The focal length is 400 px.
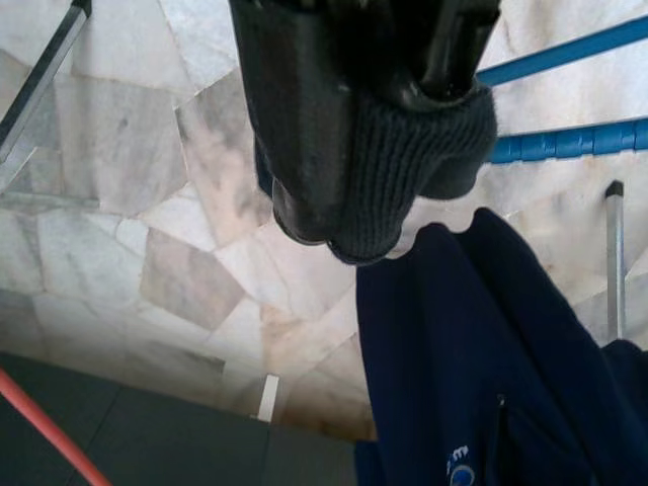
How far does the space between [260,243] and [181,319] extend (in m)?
0.35

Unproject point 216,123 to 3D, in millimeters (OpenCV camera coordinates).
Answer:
(-213, -246, 798)

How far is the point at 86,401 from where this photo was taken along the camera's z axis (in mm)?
881

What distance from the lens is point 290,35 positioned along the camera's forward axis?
0.241 feet

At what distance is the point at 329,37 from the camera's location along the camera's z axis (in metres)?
0.07

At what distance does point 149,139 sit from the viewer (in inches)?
32.56

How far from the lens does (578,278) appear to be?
0.93m

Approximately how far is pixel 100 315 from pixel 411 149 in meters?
1.24

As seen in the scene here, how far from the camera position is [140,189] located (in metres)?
0.90

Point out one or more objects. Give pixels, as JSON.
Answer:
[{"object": "dark sleeve", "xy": [406, 172]}]

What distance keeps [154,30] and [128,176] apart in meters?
0.31

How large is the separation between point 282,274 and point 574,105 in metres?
0.70

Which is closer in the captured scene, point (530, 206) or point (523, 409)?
point (523, 409)

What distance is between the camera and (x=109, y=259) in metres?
1.01

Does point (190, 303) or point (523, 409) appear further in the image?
point (190, 303)

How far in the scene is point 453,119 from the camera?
0.08 m

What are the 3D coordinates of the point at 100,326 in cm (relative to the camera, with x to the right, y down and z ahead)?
(-63.8, 22.5, 114.8)

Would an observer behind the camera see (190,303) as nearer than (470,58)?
No
